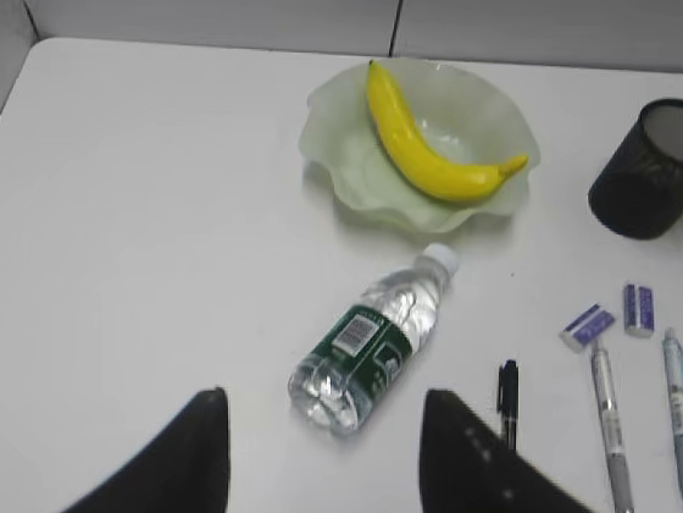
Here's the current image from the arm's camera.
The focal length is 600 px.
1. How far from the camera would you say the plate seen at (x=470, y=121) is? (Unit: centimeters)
60.0 centimeters
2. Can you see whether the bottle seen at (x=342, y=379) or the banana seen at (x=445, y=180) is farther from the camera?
The banana
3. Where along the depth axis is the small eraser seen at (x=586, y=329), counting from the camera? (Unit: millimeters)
490 millimeters
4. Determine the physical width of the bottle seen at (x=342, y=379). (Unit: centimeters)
5.6 centimeters
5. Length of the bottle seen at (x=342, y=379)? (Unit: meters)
0.177 meters
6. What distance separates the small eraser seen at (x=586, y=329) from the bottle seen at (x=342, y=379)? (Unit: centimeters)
22.0 centimeters
